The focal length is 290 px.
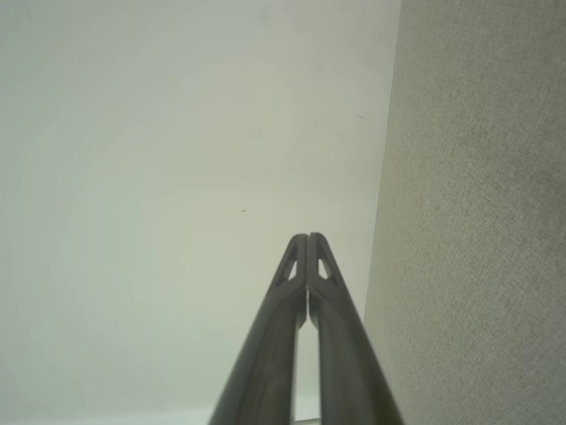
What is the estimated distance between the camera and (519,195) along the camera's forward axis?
0.480 ft

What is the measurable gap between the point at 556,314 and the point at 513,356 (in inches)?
1.84

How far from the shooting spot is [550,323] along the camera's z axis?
0.410ft

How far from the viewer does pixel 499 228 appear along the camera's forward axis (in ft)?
0.531

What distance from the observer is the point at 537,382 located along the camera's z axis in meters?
0.131

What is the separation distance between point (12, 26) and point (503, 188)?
63.6cm

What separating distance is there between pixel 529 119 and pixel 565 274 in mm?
82

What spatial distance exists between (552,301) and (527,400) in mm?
66

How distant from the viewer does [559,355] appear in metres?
0.119

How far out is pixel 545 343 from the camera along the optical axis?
5.02 inches

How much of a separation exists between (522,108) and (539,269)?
0.087 metres

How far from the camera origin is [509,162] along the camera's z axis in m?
0.154

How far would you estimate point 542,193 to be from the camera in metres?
0.131

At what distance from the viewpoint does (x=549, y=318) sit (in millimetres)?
125

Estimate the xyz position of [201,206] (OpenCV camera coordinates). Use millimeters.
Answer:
(-155, -11, 582)

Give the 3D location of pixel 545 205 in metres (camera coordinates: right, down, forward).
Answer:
(0.132, -0.004, 0.129)

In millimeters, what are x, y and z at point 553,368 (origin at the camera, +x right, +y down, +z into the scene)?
(138, 79, 122)

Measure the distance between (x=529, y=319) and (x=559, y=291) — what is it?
2.7 cm
